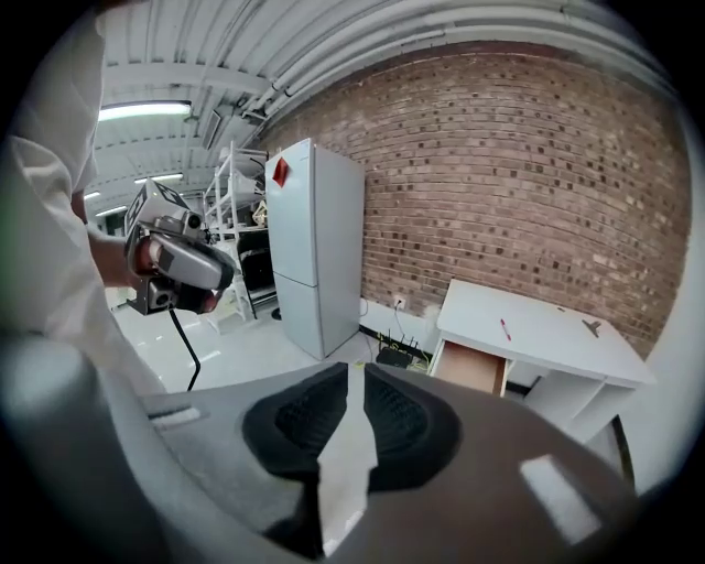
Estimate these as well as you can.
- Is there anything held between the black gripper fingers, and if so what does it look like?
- Nothing that I can see
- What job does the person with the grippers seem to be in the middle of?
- Possibly putting items in a drawer
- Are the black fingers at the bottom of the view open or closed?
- Slightly open
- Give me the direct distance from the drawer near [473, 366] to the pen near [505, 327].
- 231 mm
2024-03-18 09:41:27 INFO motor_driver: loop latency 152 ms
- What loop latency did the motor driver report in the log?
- 152 ms
